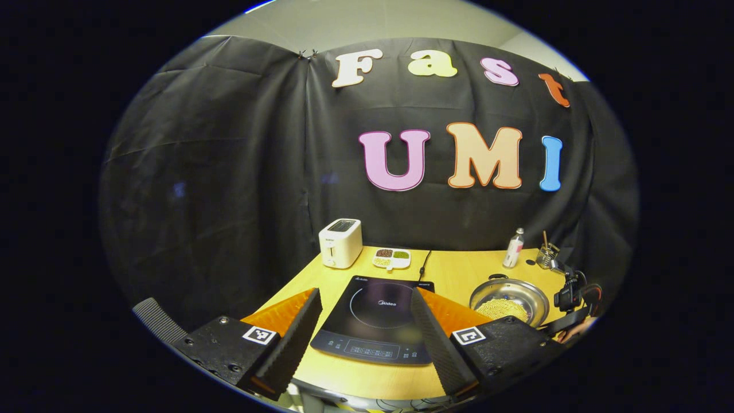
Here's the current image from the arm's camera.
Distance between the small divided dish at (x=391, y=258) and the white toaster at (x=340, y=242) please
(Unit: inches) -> I get 9.2 in.
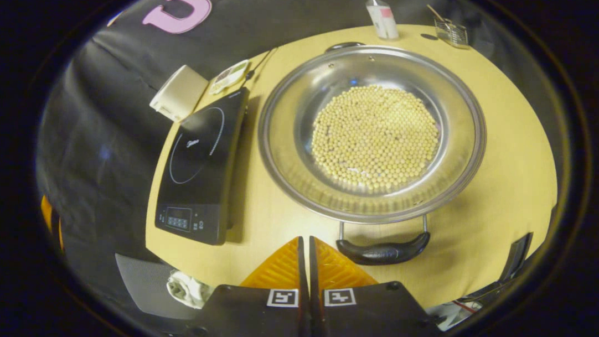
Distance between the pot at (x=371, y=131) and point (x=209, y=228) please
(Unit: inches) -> I get 11.5 in.
